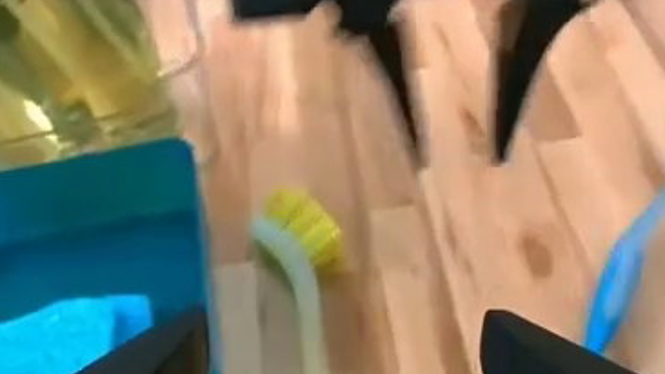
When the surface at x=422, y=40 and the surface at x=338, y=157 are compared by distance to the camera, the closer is the surface at x=338, y=157.
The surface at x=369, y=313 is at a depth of 391 millimetres.
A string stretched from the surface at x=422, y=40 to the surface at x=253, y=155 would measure 197 millimetres.
